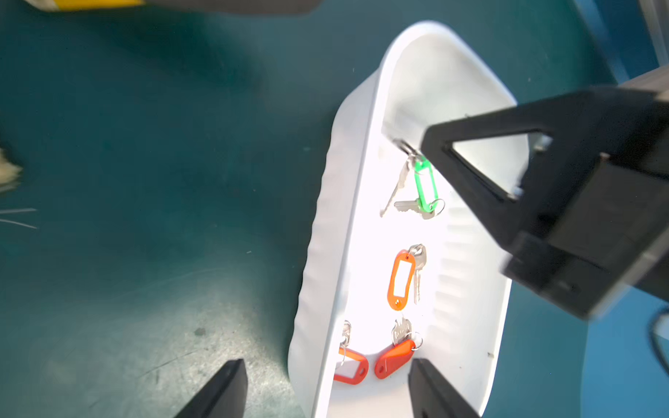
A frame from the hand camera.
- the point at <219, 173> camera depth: 0.139 meters
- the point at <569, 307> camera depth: 0.078 meters
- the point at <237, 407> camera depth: 0.080 meters
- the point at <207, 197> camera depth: 0.136 meters
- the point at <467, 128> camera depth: 0.117 meters
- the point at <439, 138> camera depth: 0.130 meters
